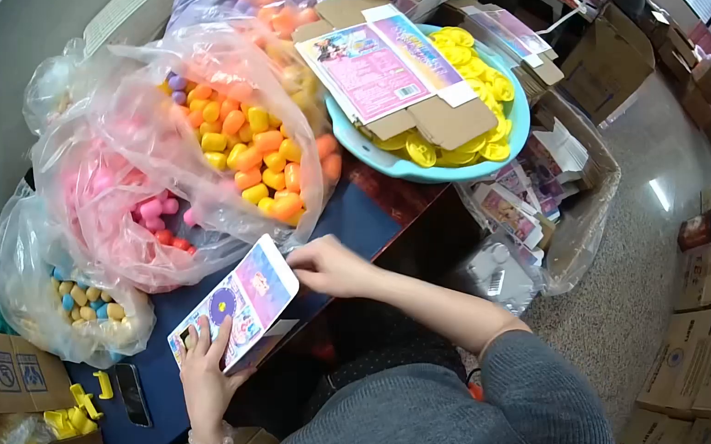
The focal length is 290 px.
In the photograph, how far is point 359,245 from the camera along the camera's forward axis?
47.2cm

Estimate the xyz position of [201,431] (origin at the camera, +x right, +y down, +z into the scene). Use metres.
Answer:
(-0.204, 0.275, 0.258)

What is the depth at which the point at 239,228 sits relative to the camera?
0.41 m

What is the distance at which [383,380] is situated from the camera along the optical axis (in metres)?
0.29

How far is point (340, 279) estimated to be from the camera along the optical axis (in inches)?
12.87

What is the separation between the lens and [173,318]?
1.466 ft

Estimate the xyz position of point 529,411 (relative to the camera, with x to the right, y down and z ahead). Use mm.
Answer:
(138, 148, 155)

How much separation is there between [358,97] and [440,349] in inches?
17.99

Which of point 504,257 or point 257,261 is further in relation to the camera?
point 504,257

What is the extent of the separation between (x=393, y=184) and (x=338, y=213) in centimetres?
11.0

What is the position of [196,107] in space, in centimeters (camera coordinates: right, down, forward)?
(-30.0, -21.9, 44.8)

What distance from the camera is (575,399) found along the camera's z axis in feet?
0.45

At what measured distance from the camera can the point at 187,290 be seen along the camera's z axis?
0.46 meters

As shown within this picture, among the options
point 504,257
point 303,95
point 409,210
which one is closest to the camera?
point 303,95

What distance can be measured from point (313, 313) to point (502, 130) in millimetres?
412

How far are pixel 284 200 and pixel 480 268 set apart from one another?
1.428 feet

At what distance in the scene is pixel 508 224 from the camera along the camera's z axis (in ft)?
2.39

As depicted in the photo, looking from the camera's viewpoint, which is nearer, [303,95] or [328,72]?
[328,72]

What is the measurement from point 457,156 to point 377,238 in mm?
188

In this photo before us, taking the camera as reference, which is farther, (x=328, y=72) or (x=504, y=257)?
(x=504, y=257)

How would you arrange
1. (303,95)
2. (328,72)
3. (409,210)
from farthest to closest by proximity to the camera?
(409,210) > (303,95) > (328,72)

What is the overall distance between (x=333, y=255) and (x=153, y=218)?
38.0 cm

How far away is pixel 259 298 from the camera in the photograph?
0.35m
